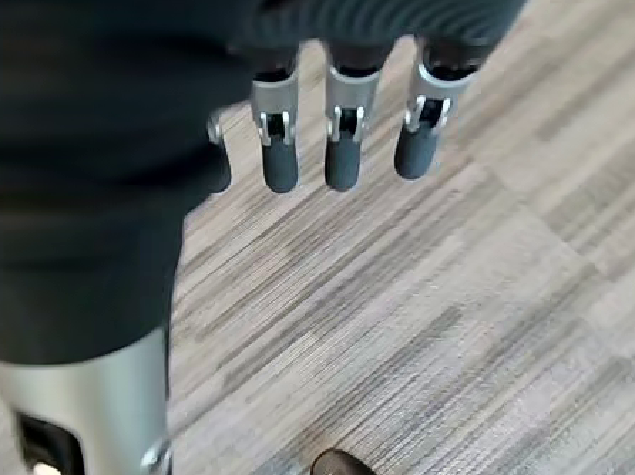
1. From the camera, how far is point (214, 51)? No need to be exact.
I'd estimate 5 centimeters.
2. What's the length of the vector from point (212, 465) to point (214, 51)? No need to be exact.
59 centimeters or so.
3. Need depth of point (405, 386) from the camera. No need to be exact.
The depth is 58 centimeters.
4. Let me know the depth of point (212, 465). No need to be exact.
Approximately 53 centimeters.
